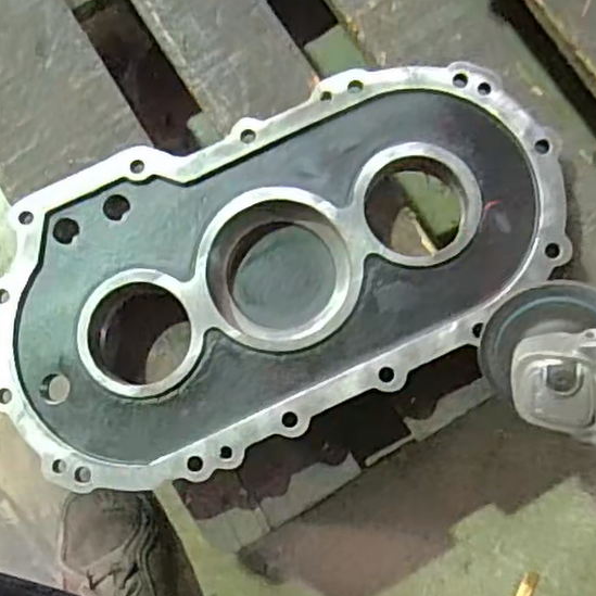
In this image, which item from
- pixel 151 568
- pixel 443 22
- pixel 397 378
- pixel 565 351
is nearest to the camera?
pixel 565 351

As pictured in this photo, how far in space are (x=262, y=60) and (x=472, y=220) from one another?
0.683 feet

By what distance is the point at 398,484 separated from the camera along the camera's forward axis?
65.9 centimetres

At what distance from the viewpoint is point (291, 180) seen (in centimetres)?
52.5

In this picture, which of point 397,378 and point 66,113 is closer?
point 397,378

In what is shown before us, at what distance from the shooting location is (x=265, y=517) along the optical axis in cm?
52.8

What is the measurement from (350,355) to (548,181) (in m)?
0.181

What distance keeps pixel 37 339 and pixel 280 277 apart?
17.8 centimetres

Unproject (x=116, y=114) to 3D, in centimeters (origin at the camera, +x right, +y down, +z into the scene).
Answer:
(-14.3, -14.5, 58.0)

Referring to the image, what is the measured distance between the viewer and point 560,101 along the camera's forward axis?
26.27 inches

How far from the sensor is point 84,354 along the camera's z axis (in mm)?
511

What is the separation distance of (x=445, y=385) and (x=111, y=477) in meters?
0.240

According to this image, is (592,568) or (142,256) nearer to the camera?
(142,256)

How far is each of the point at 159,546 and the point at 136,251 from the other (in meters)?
0.274

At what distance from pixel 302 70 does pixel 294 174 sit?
0.096 m

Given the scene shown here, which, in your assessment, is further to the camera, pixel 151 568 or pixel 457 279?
pixel 151 568

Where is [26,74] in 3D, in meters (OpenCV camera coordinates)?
(-0.218, -0.180, 0.588)

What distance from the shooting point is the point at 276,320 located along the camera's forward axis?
0.526 metres

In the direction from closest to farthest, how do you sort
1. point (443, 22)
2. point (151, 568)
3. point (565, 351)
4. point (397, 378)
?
point (565, 351), point (397, 378), point (443, 22), point (151, 568)

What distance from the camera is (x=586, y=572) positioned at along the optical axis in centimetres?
63.0

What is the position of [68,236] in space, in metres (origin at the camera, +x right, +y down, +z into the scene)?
(-0.167, -0.045, 0.531)

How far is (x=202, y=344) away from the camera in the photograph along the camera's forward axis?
506 mm

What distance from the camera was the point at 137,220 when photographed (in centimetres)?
52.9
